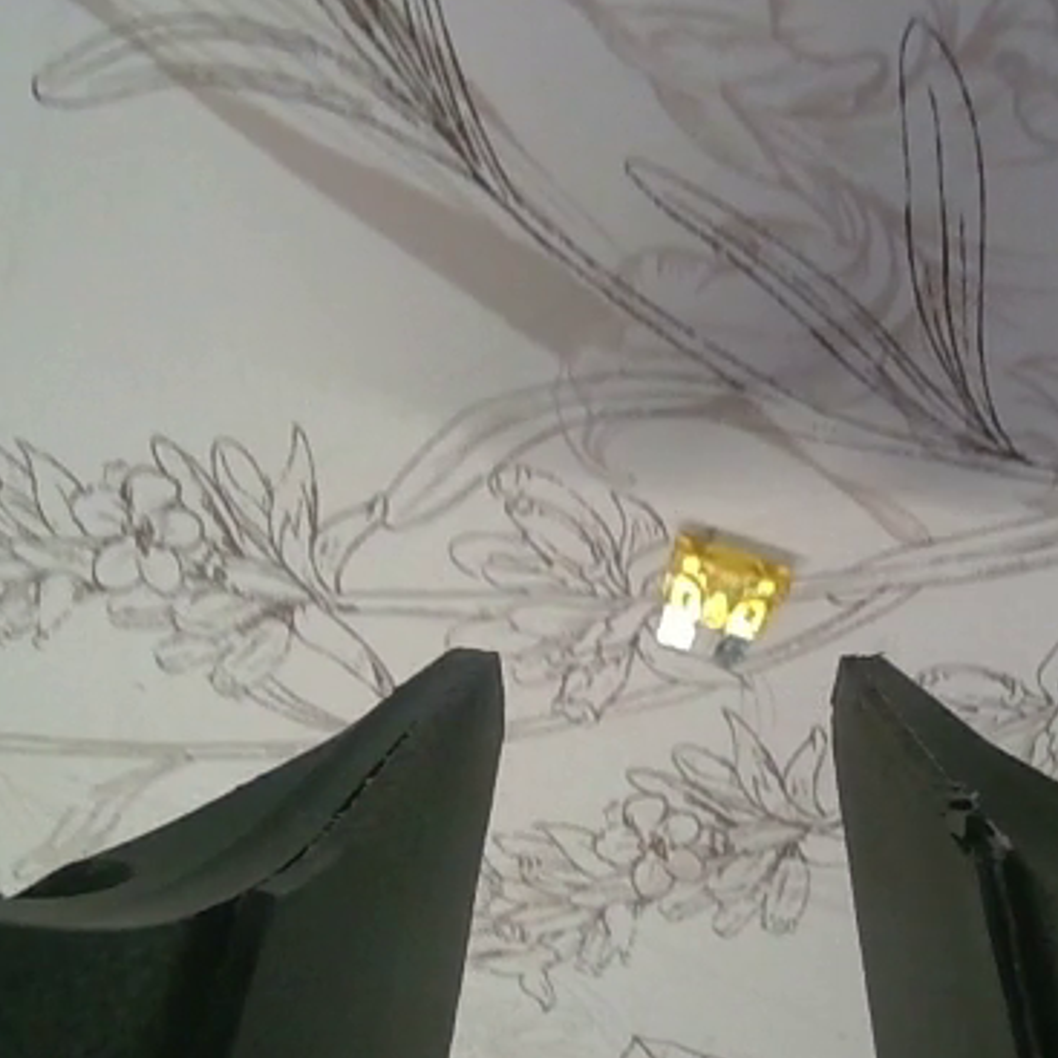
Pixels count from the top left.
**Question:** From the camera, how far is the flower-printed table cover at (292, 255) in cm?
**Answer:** 16.2 cm

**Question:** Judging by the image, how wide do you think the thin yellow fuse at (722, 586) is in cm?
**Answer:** 1.8 cm

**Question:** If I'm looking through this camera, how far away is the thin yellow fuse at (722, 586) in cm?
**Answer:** 18.1 cm

